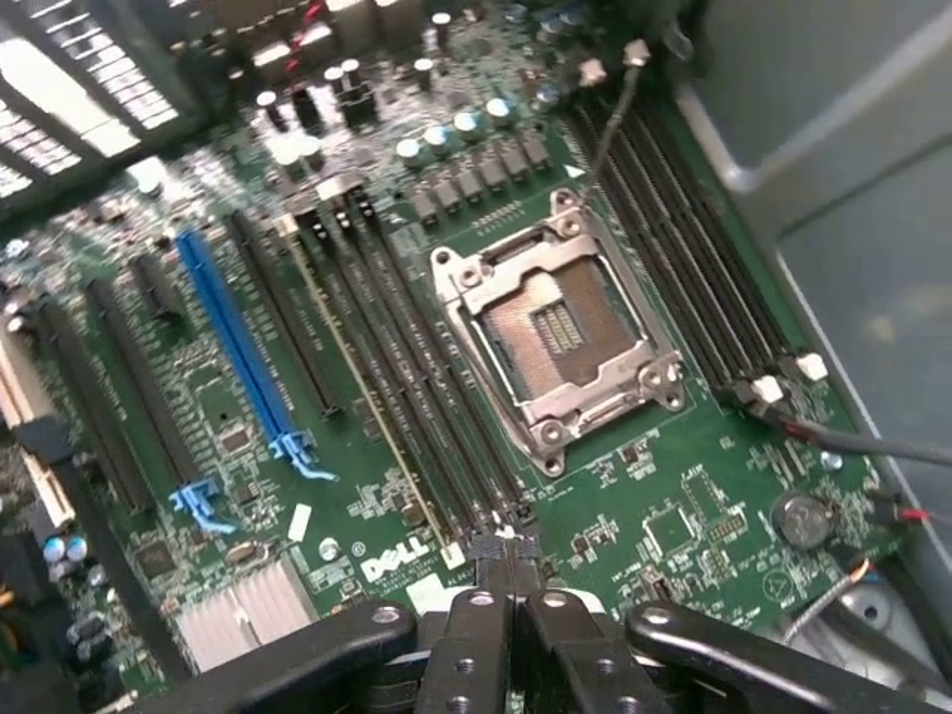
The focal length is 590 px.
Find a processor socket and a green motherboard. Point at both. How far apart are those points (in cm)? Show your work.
Processor socket: at (554, 320), depth: about 23.8 cm
Green motherboard: at (656, 506), depth: about 23.5 cm
Difference in the image plane: about 8.5 cm
Depth difference = 23.8 - 23.5 = 0.3 cm
Total distance = sqrt(difference in the image plane^2 + depth difference^2) = sqrt(8.5^2 + 0.3^2) = 8.5 cm
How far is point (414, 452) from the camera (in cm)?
23.1
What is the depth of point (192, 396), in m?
0.233
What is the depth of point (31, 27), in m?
0.169
